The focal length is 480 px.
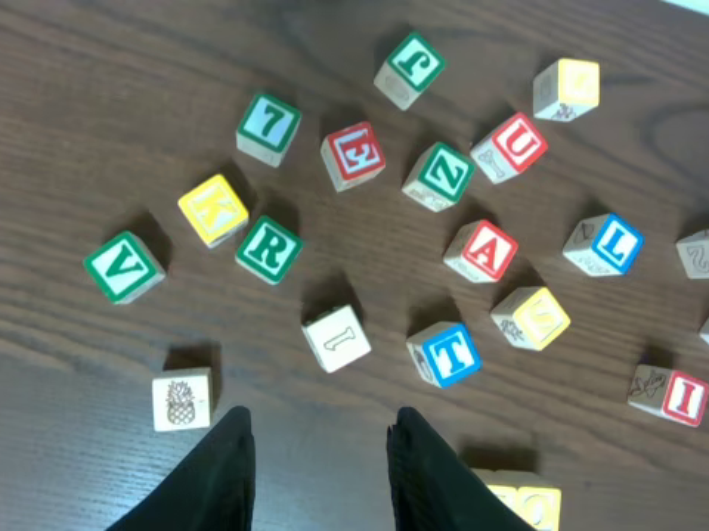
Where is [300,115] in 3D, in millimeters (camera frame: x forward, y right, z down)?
(317, -36, -99)

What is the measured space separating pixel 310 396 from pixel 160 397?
0.306 feet

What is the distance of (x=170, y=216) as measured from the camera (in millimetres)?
293

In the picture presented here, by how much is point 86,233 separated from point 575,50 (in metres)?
0.366

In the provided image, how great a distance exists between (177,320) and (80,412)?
7.8cm

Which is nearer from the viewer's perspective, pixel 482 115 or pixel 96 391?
pixel 96 391

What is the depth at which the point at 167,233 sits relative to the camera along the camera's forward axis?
0.292 meters

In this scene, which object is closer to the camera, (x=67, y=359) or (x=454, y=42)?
(x=67, y=359)

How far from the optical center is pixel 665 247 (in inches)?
14.67

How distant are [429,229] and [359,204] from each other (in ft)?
0.166

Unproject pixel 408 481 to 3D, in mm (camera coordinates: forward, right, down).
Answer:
(78, 8, 35)

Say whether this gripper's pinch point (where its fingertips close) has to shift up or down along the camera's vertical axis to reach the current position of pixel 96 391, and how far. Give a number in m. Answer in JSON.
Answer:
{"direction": "down", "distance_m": 0.042}

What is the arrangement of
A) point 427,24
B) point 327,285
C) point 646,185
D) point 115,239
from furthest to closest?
point 646,185
point 427,24
point 327,285
point 115,239

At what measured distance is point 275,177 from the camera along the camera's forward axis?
310 mm

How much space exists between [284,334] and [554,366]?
190 mm

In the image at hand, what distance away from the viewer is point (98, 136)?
0.287 meters

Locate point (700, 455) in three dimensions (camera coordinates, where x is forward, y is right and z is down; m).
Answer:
(0.367, 0.251, 0.138)

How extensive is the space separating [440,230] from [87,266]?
0.221 metres

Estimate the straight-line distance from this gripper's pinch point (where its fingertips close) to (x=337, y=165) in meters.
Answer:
0.217

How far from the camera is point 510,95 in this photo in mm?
353

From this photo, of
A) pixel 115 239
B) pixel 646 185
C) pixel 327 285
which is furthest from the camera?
pixel 646 185

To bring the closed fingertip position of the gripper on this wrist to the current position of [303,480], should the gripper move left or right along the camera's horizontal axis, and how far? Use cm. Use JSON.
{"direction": "left", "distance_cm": 2.4}

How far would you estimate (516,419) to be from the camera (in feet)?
1.101

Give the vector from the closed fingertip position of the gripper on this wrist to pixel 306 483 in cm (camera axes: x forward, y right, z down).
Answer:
(20.6, -2.2, 10.4)

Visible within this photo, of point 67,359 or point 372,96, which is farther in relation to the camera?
point 372,96

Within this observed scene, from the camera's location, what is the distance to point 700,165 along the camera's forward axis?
0.385m

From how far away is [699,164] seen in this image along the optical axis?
0.385 meters
